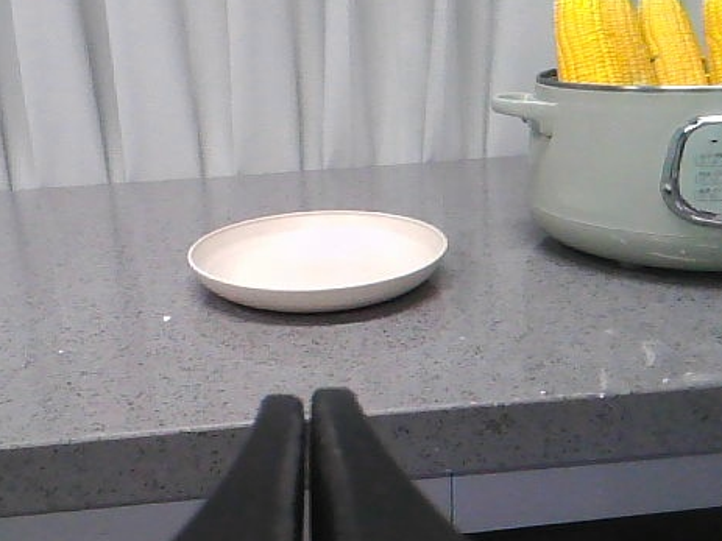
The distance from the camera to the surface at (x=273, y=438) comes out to 9.9 centimetres.
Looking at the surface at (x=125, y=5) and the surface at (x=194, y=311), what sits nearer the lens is the surface at (x=194, y=311).
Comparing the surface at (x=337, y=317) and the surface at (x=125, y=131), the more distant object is the surface at (x=125, y=131).
